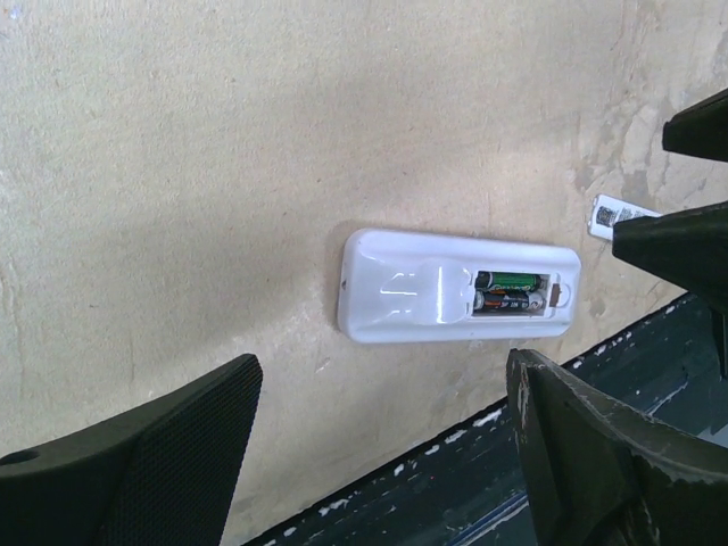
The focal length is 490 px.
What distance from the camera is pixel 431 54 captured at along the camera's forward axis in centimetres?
21.6

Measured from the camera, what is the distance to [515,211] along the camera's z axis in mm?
249

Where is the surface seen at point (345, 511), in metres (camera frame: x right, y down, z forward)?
(-0.009, 0.115, 0.236)

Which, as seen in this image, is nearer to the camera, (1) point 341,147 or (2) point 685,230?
(2) point 685,230

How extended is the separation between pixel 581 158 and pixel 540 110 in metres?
0.040

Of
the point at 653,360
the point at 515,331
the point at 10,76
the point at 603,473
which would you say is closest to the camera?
the point at 603,473

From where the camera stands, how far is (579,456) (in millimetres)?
88

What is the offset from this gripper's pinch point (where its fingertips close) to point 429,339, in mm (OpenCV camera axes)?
(22, 5, 73)

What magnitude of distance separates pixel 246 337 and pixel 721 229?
0.558 feet

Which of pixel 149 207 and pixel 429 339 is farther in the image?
pixel 429 339

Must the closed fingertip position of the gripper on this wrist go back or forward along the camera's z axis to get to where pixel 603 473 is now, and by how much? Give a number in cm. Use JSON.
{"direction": "back", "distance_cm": 6.9}

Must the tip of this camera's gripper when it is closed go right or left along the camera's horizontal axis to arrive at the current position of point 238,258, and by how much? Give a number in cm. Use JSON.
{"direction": "left", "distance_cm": 5.7}

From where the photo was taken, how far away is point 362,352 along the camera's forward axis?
22.7 centimetres

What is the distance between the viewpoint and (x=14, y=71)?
0.534 feet

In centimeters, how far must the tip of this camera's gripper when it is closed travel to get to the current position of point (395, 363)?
9.0

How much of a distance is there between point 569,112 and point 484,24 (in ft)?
0.224

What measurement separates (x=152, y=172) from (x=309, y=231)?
6.1cm

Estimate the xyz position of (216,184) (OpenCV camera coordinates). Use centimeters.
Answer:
(-5.5, -3.3, 19.1)

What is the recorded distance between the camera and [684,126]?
6.47 inches

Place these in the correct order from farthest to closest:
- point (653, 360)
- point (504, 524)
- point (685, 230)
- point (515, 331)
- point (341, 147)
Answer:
point (653, 360)
point (504, 524)
point (515, 331)
point (341, 147)
point (685, 230)

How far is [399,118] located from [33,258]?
0.479ft

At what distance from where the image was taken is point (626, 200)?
281mm

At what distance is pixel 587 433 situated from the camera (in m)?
0.085

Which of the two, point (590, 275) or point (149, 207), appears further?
point (590, 275)

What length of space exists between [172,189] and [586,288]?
226mm

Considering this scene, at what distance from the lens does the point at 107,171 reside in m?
0.177

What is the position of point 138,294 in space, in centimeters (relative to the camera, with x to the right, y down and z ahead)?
(-8.2, 0.8, 18.7)
